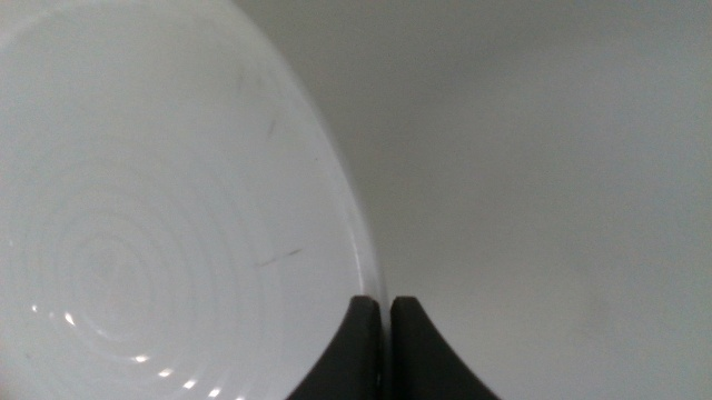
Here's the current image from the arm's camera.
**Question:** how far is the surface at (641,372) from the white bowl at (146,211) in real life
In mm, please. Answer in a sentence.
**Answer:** The white bowl at (146,211) and the surface at (641,372) sit about 177 mm from each other.

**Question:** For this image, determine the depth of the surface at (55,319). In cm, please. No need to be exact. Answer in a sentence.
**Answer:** Looking through the camera, the surface at (55,319) is about 15 cm away.

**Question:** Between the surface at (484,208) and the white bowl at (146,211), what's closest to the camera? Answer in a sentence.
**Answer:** From the camera's viewpoint, the closer of the surface at (484,208) and the white bowl at (146,211) is the white bowl at (146,211).

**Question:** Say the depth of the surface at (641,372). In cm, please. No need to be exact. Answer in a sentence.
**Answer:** The camera is separated from the surface at (641,372) by 18 cm.

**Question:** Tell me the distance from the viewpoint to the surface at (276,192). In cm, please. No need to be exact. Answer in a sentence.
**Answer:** In this image, the depth of the surface at (276,192) is roughly 13 cm.

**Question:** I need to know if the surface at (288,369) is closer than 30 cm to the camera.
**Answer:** yes

